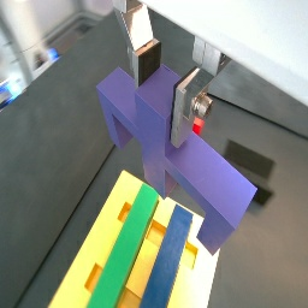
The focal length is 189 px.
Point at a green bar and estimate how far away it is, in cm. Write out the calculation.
Pixel: (125, 247)
Endpoints: (115, 245), (136, 254)
Size in the image = sqrt((136 - 115)^2 + (254 - 245)^2) = 23 px
Real size: about 3.8 cm
Depth = focal length * real size / size in the image = 189 * 3.8 / 23 = 31.2 cm
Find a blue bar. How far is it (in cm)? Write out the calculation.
Pixel: (175, 253)
Endpoints: (158, 256), (179, 263)
Size in the image = sqrt((179 - 158)^2 + (263 - 256)^2) = 22 px
Real size: about 3.5 cm
Depth = focal length * real size / size in the image = 189 * 3.5 / 22 = 30.1 cm
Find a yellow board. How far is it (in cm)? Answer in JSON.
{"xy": [89, 265], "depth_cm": 33.1}
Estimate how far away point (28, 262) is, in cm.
36.0
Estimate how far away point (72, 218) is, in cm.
42.8
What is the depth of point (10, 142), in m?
0.357
